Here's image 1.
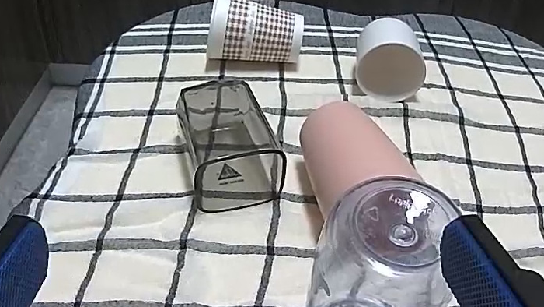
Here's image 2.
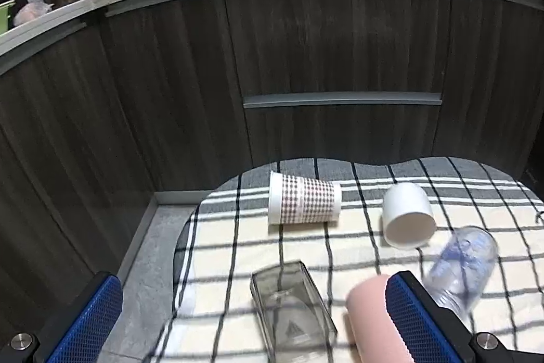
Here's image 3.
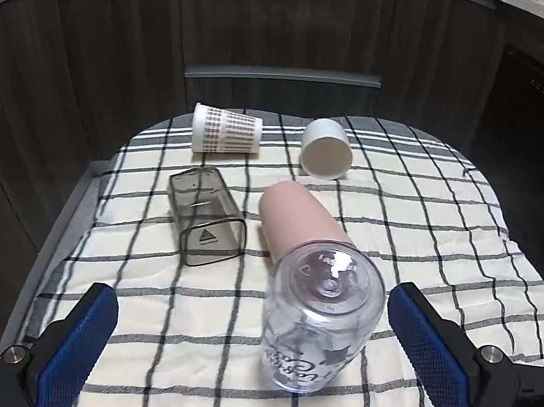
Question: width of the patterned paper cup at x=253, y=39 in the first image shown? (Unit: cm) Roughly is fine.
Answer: Around 6 cm across.

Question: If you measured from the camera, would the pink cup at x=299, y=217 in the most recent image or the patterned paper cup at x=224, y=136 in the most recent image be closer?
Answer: It looks like the pink cup is nearer.

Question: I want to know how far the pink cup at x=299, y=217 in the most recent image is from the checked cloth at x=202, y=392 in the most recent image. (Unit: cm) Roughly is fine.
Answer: Just about 17 cm.

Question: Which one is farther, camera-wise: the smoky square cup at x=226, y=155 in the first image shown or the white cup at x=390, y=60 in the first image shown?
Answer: Probably the white cup.

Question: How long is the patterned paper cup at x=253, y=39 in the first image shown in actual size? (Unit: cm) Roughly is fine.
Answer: I'd put the patterned paper cup at x=253, y=39 in the first image shown at 9 cm.

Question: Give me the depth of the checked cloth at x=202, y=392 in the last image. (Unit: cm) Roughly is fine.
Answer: 23 cm.

